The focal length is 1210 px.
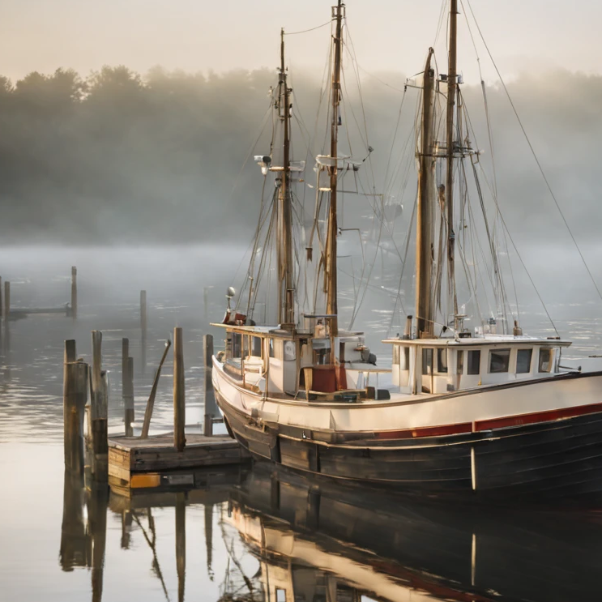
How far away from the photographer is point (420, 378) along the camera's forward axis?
2883 centimetres

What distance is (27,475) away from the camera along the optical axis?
32540 millimetres

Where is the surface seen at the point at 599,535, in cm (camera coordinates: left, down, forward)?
(-630, 495, 2539)

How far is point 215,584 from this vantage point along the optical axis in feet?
73.6

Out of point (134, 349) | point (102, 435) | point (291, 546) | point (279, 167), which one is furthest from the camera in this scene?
point (134, 349)

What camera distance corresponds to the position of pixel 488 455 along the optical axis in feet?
86.7

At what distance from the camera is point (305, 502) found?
29397 mm

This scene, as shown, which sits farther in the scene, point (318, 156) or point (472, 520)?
point (318, 156)

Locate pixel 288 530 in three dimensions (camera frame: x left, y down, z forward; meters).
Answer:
(0.27, 5.06, 26.72)

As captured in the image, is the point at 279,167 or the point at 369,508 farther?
the point at 279,167

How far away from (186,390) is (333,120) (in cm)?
2008

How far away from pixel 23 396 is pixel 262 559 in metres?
27.0

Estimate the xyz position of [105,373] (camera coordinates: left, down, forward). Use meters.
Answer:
(4.96, 1.83, 30.94)

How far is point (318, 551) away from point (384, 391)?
233 inches

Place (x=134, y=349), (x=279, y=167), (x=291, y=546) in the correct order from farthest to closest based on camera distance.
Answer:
(x=134, y=349), (x=279, y=167), (x=291, y=546)

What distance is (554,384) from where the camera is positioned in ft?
83.1

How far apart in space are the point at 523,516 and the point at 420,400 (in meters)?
3.42

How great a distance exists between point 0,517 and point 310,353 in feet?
29.9

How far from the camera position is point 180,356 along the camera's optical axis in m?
30.7

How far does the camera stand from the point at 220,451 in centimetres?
3131

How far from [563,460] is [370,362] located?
8556mm

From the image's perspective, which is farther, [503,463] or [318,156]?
[318,156]

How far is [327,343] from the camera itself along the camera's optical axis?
32635 millimetres
